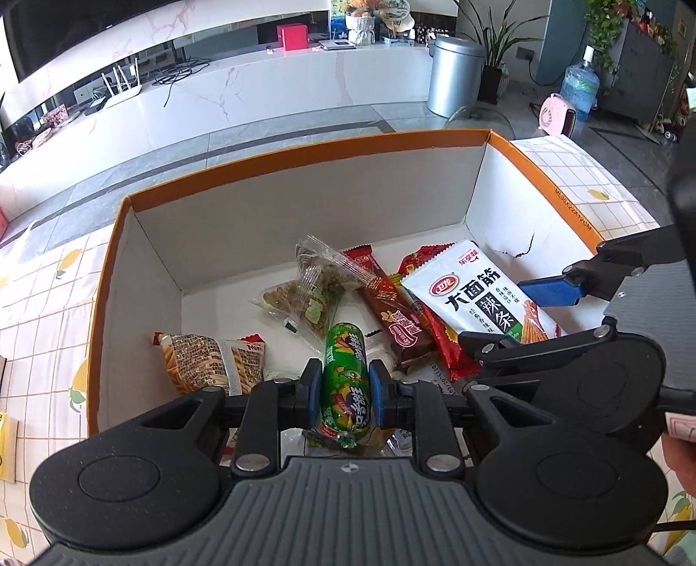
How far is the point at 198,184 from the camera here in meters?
0.194

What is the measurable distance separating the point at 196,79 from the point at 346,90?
0.692 meters

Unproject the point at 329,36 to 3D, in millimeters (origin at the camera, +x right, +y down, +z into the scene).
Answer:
(-101, -1274, 1255)

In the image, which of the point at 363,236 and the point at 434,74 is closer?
the point at 363,236

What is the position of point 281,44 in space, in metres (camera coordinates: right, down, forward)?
(-0.337, -1.215, 1.232)

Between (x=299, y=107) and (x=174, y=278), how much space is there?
137.0cm

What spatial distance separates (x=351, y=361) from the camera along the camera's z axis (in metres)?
0.143

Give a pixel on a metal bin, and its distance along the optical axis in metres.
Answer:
(454,73), 1.164 metres

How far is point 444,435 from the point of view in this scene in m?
0.070

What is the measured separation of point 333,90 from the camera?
1.307m

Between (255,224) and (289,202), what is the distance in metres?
0.031

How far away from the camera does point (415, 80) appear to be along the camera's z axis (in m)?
1.349

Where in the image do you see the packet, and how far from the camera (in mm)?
(474, 296), 201 mm

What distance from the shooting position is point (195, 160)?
3.757ft

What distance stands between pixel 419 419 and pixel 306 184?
189 millimetres

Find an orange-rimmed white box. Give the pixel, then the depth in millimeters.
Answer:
(304,152), 204 millimeters

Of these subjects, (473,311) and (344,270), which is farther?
(344,270)

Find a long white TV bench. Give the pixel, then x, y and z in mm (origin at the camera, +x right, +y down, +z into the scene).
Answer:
(261,91), at (-393, -886, 1206)

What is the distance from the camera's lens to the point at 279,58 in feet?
3.637

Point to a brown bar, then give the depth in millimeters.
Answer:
[391,313], 226 millimeters

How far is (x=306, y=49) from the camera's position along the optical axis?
1173 millimetres

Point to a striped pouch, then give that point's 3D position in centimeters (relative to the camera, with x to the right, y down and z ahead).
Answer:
(204, 362), at (-8.6, 4.2, 17.6)

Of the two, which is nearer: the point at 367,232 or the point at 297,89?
the point at 367,232
